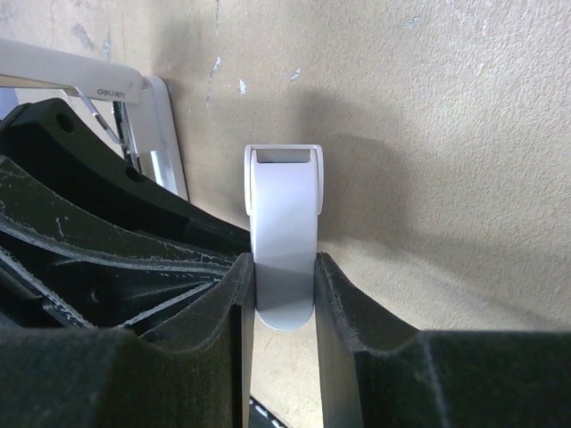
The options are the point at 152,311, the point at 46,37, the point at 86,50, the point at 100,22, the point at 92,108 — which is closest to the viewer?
the point at 152,311

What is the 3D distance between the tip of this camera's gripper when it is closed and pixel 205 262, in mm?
32

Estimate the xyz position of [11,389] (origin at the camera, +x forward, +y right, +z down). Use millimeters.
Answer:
(31, -22, 14)

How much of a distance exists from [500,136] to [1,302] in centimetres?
17.4

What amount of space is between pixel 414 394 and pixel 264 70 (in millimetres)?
162

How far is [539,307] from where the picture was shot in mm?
122

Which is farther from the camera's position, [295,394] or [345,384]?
[295,394]

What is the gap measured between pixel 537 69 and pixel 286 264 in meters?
0.09

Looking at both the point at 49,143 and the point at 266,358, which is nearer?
the point at 49,143

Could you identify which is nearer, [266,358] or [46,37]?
[266,358]

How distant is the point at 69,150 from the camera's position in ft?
0.47

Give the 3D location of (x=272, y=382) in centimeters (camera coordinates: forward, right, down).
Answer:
(26.6, -0.9, 11.7)

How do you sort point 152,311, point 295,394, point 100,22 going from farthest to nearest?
point 100,22
point 295,394
point 152,311

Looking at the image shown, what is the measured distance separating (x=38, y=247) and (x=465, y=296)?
0.15 metres

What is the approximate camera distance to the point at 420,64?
125mm

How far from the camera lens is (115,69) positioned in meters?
0.21

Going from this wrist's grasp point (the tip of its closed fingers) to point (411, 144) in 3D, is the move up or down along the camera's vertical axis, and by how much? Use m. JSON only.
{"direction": "up", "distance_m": 0.042}

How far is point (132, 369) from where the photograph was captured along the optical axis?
0.04 m

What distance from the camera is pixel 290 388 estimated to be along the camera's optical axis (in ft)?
0.82

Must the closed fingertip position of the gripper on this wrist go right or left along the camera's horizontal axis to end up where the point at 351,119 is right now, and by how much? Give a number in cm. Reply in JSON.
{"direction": "right", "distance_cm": 2.5}

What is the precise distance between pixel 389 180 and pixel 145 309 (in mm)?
112

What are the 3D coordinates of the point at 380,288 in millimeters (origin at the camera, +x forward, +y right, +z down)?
(168, 41, 33)

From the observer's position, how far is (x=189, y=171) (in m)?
0.25

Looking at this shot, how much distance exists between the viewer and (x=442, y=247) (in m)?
0.14

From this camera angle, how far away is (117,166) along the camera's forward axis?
16.0cm

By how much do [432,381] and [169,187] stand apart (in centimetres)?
24.1

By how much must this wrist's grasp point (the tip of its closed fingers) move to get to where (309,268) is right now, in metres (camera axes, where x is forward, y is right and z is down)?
(-0.014, 0.008, 0.001)
